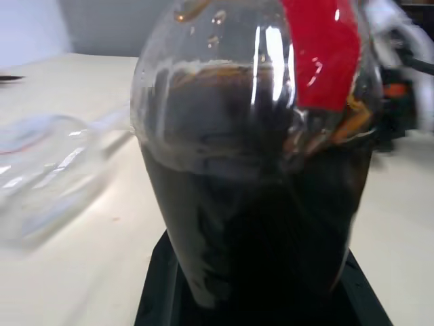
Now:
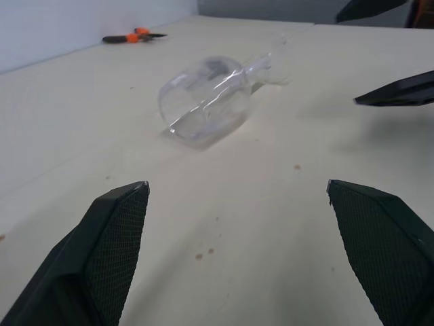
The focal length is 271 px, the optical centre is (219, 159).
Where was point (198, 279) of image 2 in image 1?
out of view
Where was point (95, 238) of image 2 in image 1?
on the gripper
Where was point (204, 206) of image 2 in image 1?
out of view
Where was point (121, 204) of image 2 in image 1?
on the gripper
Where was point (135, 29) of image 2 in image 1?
out of view
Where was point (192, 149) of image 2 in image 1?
[30, 247]
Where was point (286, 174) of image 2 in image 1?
hidden
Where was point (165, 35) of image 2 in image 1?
[21, 78]
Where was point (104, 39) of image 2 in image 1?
out of view
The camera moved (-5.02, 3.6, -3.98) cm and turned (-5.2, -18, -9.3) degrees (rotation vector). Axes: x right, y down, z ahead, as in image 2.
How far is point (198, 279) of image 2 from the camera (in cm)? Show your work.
Match in image 1: out of view, so can't triangulate
Depth by eye ≈ 16.0 cm
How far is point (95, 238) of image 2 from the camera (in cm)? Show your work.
Match in image 1: it moves with the camera, so can't triangulate
Depth by eye ≈ 6.3 cm
